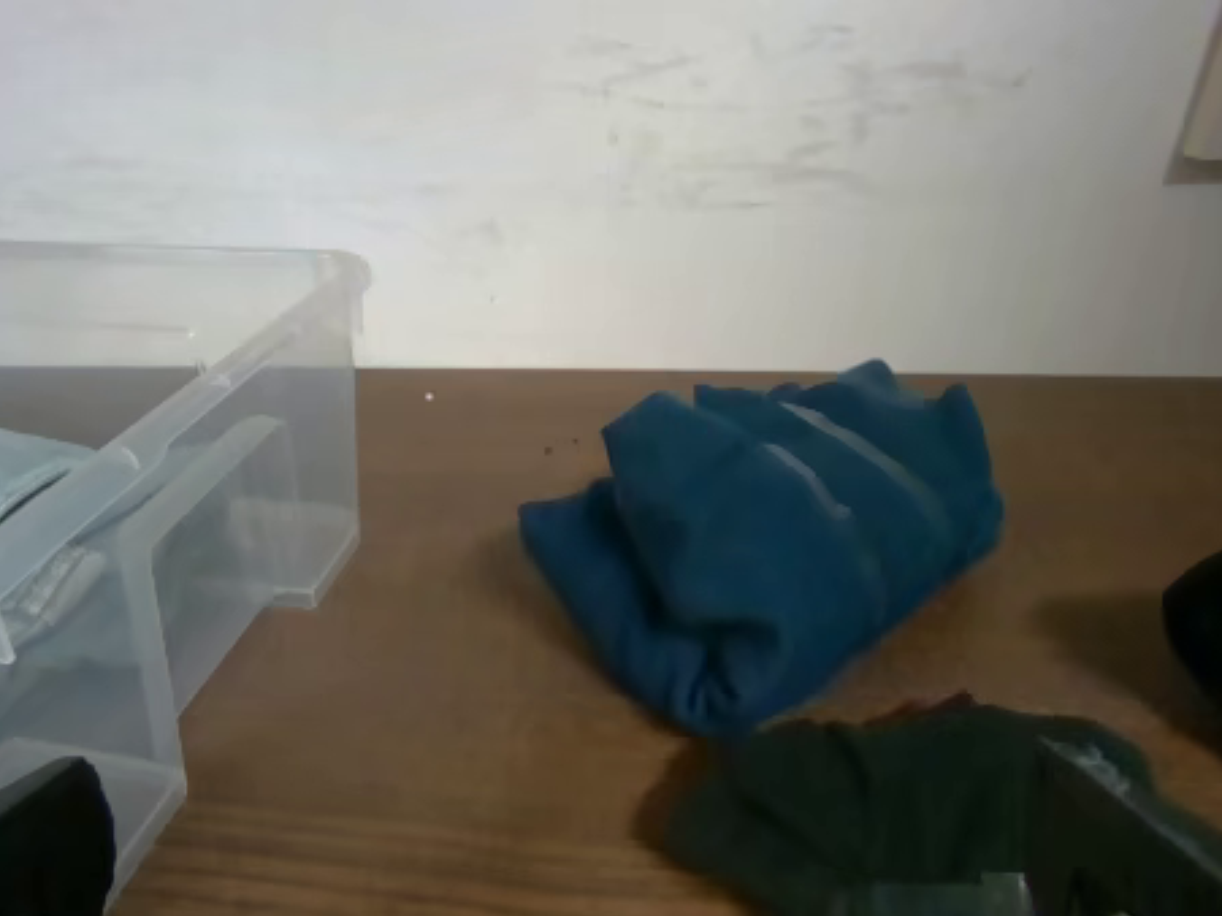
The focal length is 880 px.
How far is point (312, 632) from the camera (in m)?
0.38
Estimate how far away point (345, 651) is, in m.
0.37
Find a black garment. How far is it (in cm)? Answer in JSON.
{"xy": [838, 808], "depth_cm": 25.6}
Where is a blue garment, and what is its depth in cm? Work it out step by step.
Position in the image: (795, 502)
Edges: (693, 401), (868, 646)
Size in pixels = √((868 - 693)² + (646 - 401)²) = 301 px
True size ≈ 11.0 cm
Depth = focal length · true size / size in pixels = 880 · 11.0 / 301 = 32.2 cm
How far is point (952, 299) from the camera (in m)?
0.57
